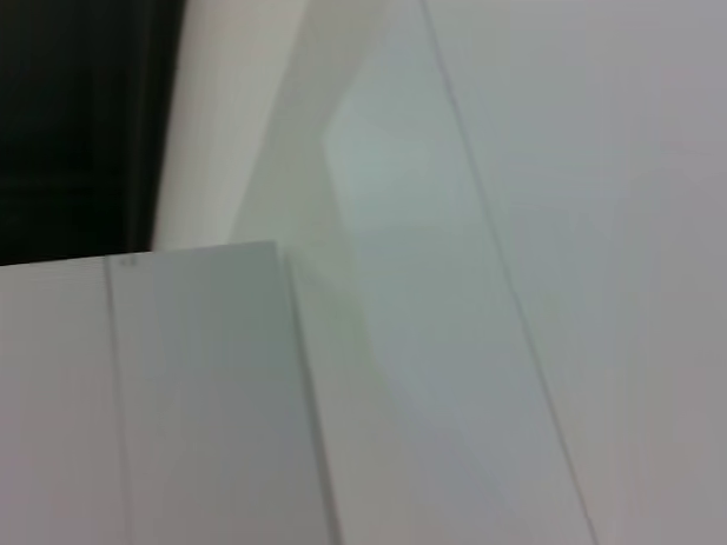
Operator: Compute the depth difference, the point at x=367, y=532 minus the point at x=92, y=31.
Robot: -1.75 metres
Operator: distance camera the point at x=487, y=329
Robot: 0.78 metres
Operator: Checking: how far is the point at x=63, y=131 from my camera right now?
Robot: 3.59 metres
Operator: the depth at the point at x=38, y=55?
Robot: 3.12 metres
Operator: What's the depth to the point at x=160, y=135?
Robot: 3.03 metres
